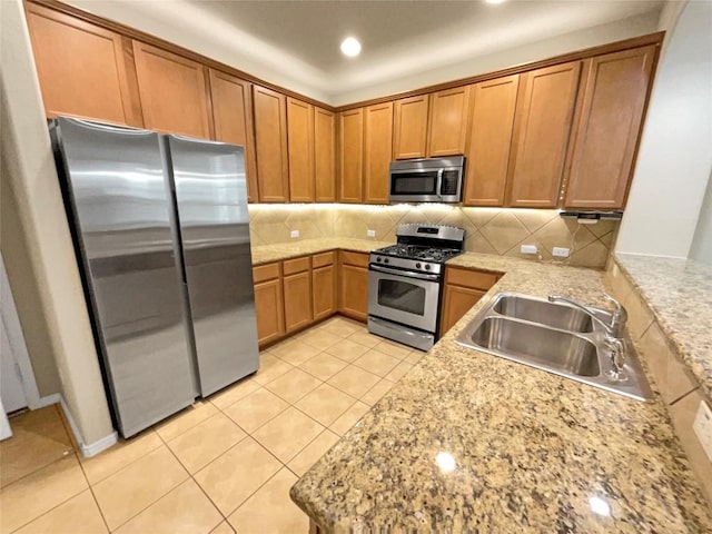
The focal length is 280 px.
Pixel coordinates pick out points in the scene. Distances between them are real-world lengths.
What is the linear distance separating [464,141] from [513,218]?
863 millimetres

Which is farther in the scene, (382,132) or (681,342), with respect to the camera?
(382,132)

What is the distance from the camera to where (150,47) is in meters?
1.98

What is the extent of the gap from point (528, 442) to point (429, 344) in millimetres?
2120

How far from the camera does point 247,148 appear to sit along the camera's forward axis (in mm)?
2643

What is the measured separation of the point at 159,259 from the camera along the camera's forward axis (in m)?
1.71

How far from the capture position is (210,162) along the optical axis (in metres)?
1.90

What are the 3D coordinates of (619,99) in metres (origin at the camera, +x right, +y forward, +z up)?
(1.86, 2.01, 1.19)

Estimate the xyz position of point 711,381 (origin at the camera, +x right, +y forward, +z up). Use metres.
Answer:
(0.71, 0.57, -0.23)

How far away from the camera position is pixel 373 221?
145 inches

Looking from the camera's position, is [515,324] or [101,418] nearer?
[515,324]

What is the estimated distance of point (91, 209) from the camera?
1.45 m

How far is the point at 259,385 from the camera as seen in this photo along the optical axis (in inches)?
90.5

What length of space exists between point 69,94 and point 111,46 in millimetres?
428

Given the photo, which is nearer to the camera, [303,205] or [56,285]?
[56,285]

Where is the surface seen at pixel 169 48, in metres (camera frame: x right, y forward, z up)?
(-1.35, 2.05, 1.58)

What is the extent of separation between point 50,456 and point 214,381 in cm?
89

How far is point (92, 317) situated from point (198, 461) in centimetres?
101

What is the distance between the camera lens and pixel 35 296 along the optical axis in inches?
77.2

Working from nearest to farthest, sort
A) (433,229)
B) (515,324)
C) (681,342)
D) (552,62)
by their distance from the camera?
(681,342), (515,324), (552,62), (433,229)

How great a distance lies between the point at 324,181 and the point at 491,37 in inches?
81.1

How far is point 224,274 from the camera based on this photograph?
6.82 feet

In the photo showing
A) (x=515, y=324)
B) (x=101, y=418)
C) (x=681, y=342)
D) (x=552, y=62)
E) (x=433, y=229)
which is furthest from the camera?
(x=433, y=229)
